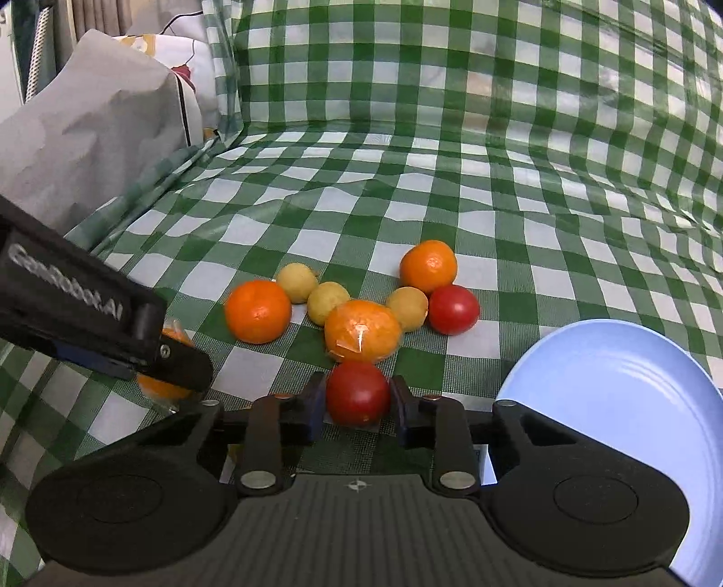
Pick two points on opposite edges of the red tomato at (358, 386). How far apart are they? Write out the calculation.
Physical size ≈ 2.8 cm
Edges: (357, 426), (359, 361)
Size in the image = √((359 − 357)² + (426 − 361)²) = 65 px
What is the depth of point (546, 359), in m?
0.16
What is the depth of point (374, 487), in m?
0.06
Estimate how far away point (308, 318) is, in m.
0.21
